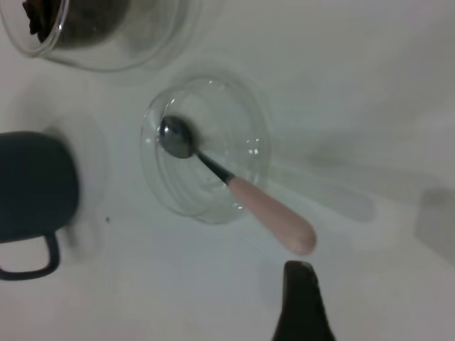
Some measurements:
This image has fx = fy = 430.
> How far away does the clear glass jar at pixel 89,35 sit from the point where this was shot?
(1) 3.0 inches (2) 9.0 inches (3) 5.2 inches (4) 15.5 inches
2
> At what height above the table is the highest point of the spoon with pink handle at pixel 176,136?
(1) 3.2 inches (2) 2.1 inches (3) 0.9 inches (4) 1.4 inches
2
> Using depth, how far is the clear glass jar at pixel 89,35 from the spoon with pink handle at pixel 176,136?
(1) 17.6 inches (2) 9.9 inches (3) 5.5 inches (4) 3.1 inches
4
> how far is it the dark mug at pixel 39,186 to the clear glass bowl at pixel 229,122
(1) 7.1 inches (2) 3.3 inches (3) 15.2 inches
1
